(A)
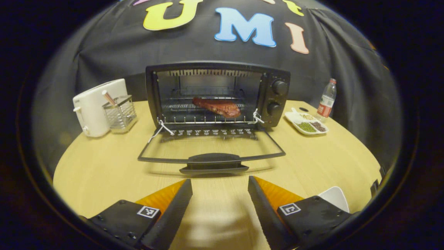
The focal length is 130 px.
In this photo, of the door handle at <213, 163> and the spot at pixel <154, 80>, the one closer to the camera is the door handle at <213, 163>.
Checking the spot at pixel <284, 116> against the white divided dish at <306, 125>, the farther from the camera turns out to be the spot at pixel <284, 116>.
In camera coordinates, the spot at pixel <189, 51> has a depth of 53 centimeters.
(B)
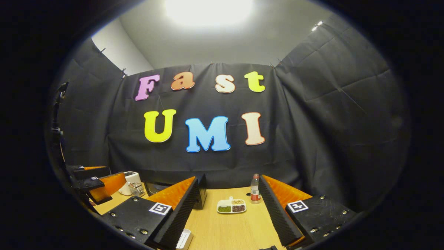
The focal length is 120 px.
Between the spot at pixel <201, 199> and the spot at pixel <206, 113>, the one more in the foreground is the spot at pixel <201, 199>.
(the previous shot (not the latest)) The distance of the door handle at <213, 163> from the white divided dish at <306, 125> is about 41 centimeters.
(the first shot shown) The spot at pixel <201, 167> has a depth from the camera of 21 centimeters.
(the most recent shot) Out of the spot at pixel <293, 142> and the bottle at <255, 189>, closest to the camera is the bottle at <255, 189>.
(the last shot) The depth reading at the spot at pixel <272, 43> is 143 centimeters.
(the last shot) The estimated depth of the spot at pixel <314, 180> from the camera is 56 centimeters.
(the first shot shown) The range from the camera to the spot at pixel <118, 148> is 27 centimeters.
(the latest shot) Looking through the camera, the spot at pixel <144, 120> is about 91 centimeters away.
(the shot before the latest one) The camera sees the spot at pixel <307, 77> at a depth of 69 centimeters.
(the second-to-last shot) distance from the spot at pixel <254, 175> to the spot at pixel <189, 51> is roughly 68 centimeters
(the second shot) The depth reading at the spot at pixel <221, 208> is 44 centimeters.
